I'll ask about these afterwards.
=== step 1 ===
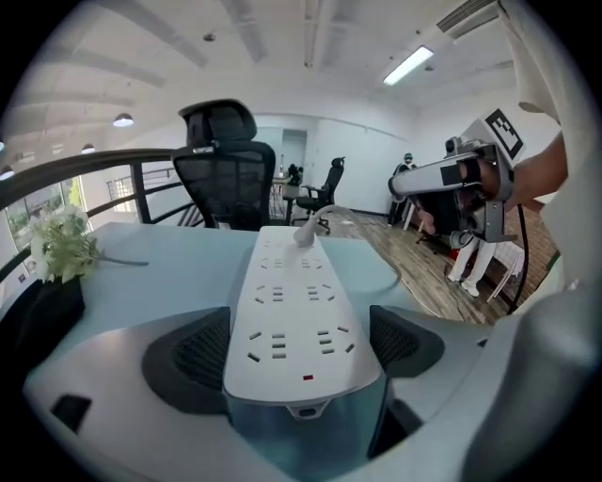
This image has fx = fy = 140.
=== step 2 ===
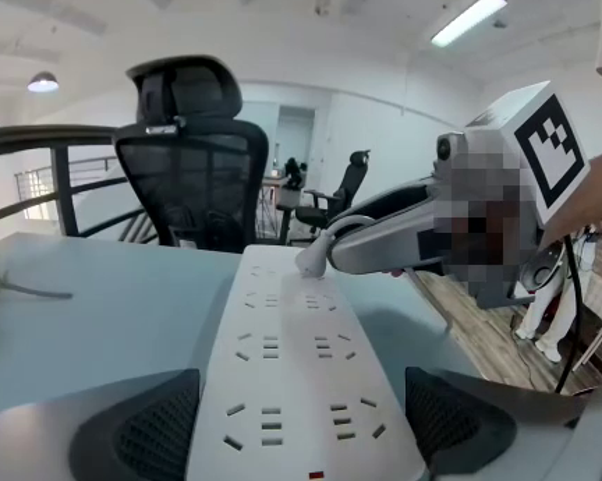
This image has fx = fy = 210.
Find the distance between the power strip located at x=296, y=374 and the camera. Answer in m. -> Around 0.09 m.
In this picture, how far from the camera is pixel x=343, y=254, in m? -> Around 0.14 m.
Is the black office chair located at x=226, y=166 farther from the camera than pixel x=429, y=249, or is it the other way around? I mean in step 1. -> Pixel x=429, y=249.
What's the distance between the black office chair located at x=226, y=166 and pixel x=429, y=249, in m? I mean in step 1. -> Around 3.33 m.
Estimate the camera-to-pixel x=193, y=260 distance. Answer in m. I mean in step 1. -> Around 0.18 m.
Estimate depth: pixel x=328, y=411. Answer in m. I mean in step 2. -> Around 0.07 m.
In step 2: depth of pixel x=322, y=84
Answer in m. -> Around 2.91 m.
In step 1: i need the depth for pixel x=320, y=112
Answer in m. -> Around 2.55 m.
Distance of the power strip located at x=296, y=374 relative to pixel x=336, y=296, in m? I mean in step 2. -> Around 0.06 m.
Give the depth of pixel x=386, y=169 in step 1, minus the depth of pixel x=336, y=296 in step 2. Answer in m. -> 2.99 m.
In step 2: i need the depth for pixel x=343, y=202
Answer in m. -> Around 2.04 m.
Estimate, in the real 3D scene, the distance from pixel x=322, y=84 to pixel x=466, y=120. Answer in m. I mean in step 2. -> Around 2.55 m.
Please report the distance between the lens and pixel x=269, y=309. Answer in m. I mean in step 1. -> Around 0.10 m.
